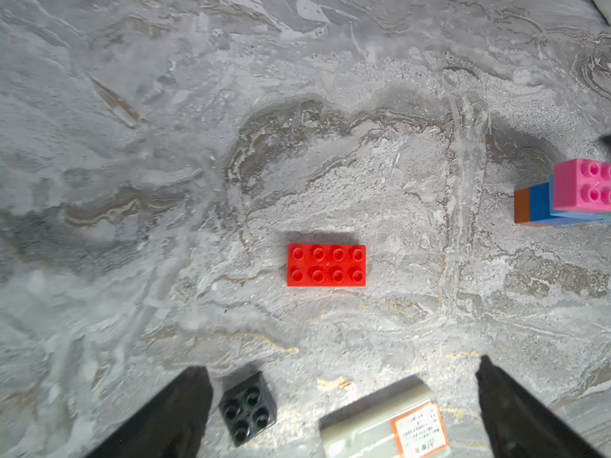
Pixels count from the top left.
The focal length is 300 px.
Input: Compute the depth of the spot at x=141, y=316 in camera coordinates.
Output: 25.0 centimeters
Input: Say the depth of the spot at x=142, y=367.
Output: 24.7 centimeters
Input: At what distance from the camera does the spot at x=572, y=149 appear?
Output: 28.1 centimeters
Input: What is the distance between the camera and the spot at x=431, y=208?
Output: 26.9 centimeters
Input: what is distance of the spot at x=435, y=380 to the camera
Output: 25.6 centimeters
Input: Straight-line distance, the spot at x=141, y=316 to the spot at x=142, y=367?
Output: 3.5 centimeters
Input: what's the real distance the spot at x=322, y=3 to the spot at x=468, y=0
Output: 15.8 centimeters
